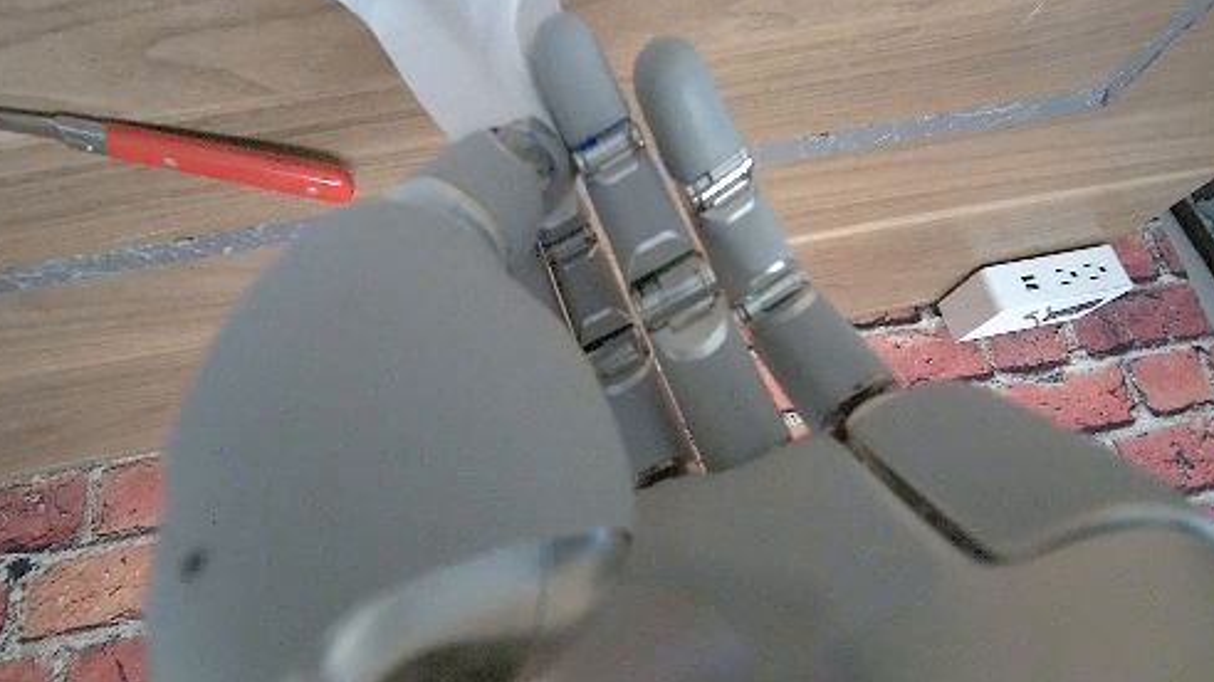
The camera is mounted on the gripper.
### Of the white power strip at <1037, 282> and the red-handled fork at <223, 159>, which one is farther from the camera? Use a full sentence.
For the red-handled fork at <223, 159> versus the white power strip at <1037, 282>, the deeper object is the white power strip.

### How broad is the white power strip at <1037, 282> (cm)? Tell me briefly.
The white power strip at <1037, 282> measures 6.6 centimetres across.

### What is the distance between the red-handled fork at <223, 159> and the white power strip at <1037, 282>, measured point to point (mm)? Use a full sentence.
In the real scene, the red-handled fork at <223, 159> and the white power strip at <1037, 282> are separated by 645 millimetres, point to point.

